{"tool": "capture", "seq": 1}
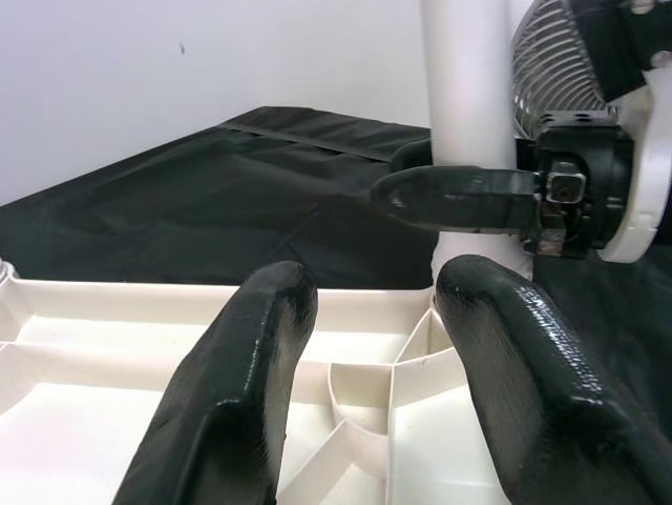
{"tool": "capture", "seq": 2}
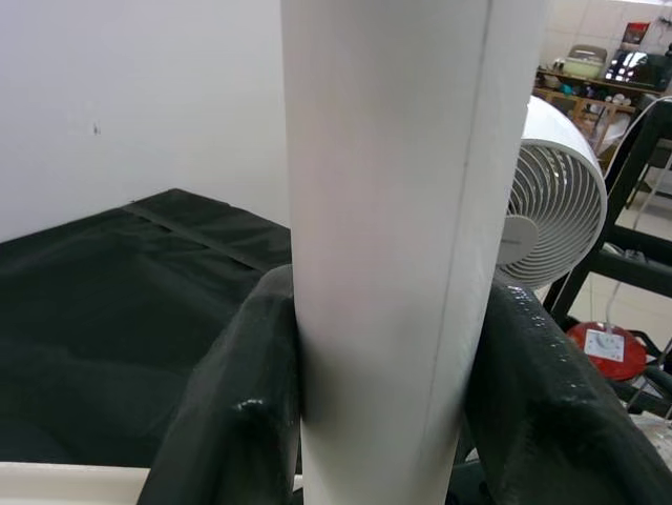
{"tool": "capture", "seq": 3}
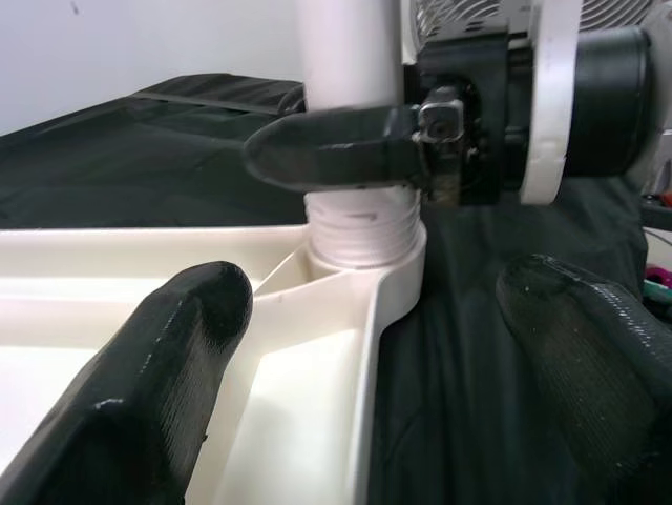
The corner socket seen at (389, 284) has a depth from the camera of 186 millimetres.
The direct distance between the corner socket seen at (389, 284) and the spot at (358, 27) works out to 101 millimetres.
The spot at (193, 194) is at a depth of 342 millimetres.
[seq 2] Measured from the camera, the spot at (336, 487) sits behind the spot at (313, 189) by 21 millimetres.
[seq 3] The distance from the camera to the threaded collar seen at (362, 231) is 180 millimetres.
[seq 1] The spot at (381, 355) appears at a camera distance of 231 millimetres.
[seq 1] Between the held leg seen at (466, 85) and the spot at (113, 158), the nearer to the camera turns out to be the held leg seen at (466, 85).
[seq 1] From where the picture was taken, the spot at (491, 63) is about 159 millimetres away.
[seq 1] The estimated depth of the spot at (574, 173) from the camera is 161 millimetres.
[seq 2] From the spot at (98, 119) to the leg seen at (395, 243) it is 600 millimetres.
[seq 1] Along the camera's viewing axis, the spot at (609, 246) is 170 millimetres out.
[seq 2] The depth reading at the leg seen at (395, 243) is 58 millimetres.
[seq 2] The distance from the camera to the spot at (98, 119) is 541 millimetres.
